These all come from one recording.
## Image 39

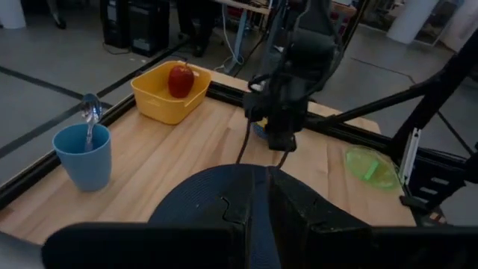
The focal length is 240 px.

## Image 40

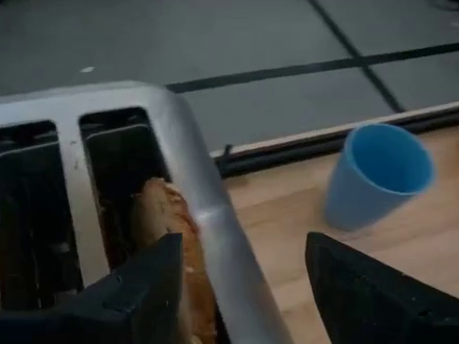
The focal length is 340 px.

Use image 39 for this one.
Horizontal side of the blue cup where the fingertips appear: right
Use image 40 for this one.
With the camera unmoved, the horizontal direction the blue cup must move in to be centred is left.
